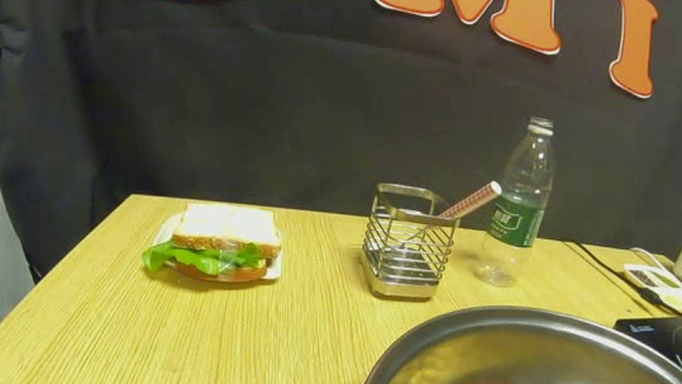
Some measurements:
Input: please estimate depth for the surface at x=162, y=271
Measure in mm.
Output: 365 millimeters from the camera.
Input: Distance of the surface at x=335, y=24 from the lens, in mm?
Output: 618 millimeters or so.
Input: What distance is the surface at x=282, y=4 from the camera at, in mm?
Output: Its depth is about 593 millimeters.
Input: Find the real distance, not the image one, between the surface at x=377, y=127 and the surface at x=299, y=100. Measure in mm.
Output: Around 142 millimeters, point to point.
